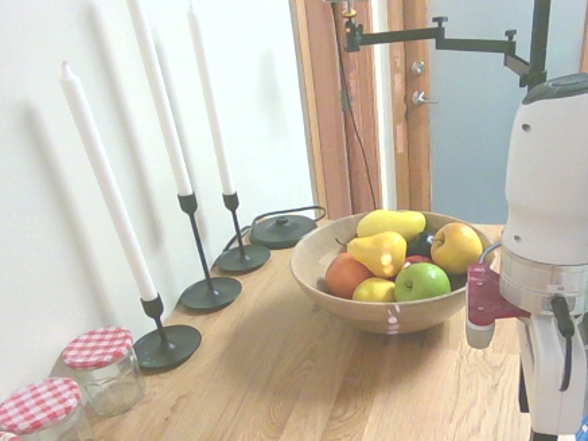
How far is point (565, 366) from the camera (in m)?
0.376
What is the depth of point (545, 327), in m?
0.414
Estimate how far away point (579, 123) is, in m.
0.360
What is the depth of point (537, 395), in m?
0.399
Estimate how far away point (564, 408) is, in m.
0.396
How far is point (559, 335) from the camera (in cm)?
38.5
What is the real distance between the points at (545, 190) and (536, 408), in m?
0.163
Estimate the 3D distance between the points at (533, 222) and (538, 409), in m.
0.141
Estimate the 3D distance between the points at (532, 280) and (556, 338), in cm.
4.9
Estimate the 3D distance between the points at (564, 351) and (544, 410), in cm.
5.5
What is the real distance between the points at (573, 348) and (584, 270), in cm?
6.1
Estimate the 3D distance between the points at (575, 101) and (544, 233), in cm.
9.6
